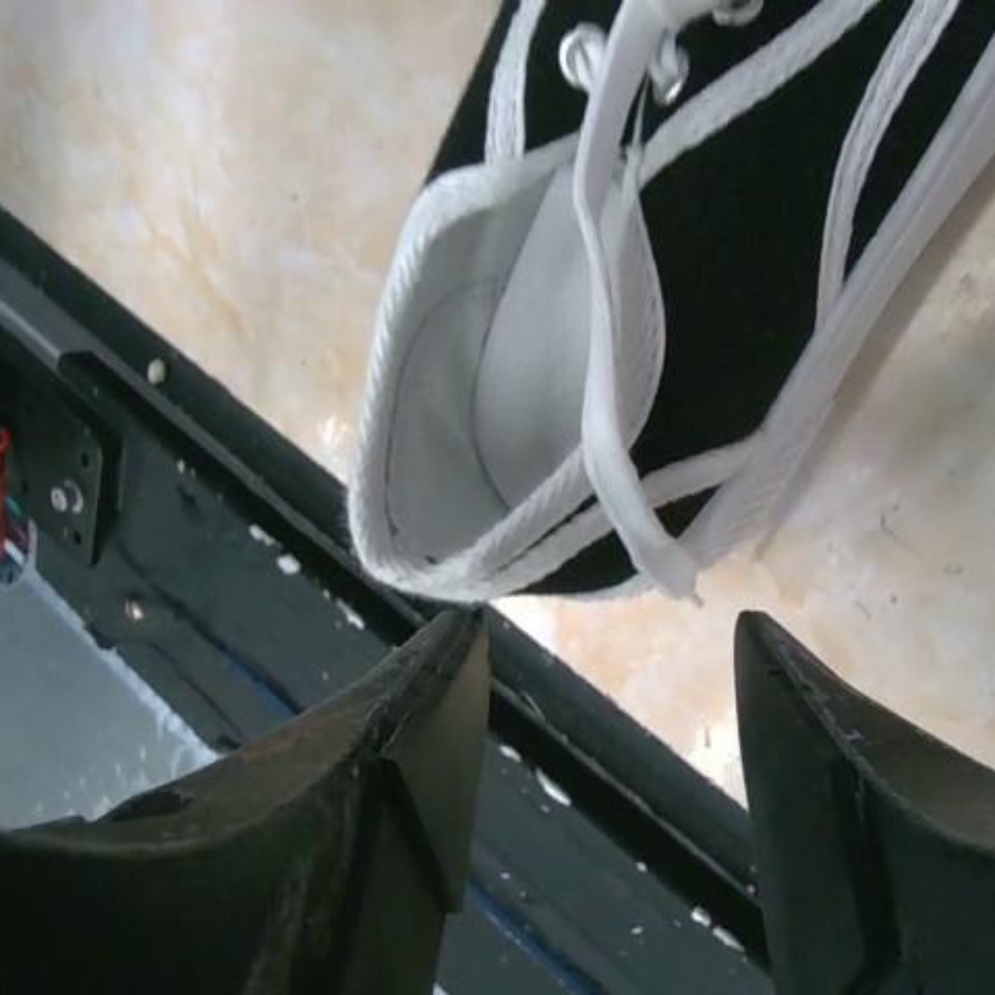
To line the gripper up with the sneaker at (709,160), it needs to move seventeen millimetres to the right.
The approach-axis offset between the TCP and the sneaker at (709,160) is fifty millimetres.
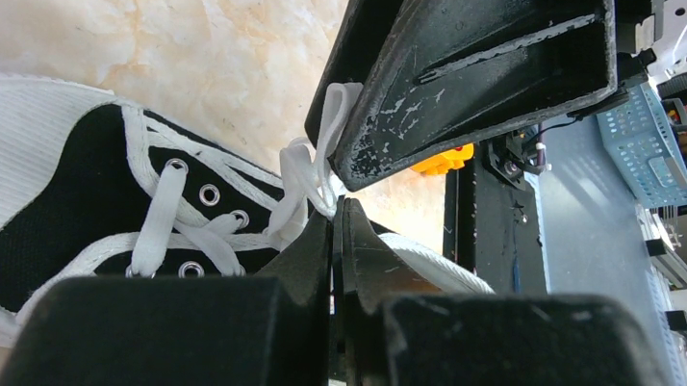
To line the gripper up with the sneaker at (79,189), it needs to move eighty-five millimetres to the left.
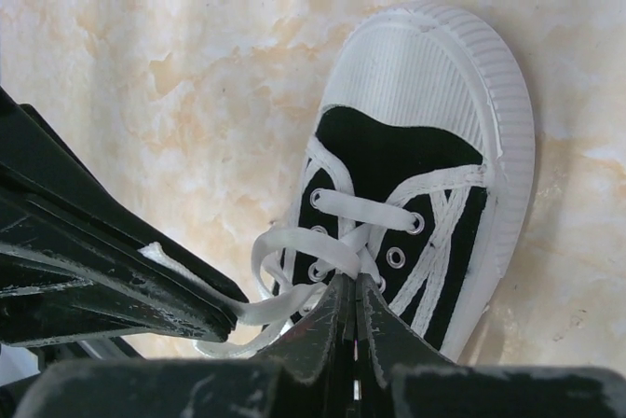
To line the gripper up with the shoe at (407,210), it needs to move twenty millimetres to the right.
